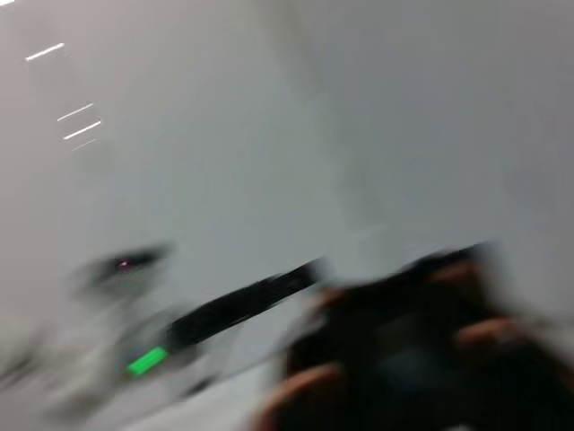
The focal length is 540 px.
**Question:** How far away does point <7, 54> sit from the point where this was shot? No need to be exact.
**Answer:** 0.80 m

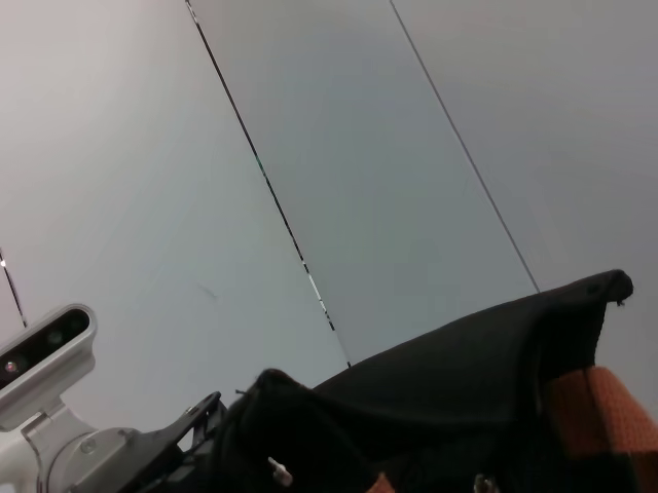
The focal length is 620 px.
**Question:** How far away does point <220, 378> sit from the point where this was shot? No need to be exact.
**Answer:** 0.87 m

